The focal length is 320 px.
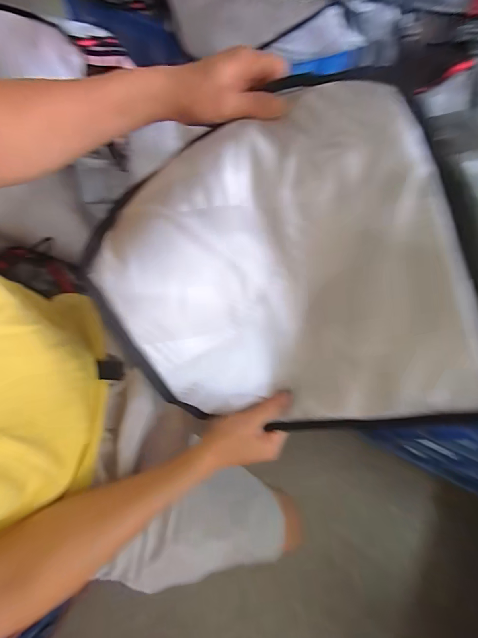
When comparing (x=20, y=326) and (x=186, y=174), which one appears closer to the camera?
(x=20, y=326)

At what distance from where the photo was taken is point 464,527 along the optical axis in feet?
3.219

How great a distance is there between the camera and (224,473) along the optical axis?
0.553 metres

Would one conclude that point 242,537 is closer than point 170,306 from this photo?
No

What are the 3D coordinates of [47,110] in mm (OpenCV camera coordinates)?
(-200, -215, 322)

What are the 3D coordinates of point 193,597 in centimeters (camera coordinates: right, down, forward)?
(-13.2, 76.7, 87.5)

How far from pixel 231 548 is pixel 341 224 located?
45.8cm

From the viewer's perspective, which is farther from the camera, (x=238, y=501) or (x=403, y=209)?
(x=238, y=501)

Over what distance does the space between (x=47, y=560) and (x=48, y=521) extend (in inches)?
1.39

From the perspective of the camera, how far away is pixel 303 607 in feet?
2.698

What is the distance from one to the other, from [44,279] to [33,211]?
0.423ft

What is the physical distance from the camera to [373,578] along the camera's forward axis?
0.872 meters

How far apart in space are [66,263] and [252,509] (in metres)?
0.573

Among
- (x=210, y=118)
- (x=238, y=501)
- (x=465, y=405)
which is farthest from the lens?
(x=238, y=501)

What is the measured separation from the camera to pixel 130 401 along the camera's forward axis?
1.463ft

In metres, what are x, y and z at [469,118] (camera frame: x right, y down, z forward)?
(0.200, -0.176, 0.295)

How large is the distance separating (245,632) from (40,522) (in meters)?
0.789

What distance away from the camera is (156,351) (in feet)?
1.004

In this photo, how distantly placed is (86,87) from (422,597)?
124.4cm

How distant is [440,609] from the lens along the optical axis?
2.712 ft

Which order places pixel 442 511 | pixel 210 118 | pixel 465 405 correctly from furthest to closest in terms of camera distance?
1. pixel 442 511
2. pixel 210 118
3. pixel 465 405

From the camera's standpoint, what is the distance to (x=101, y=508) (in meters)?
0.358

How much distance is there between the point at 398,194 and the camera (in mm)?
294
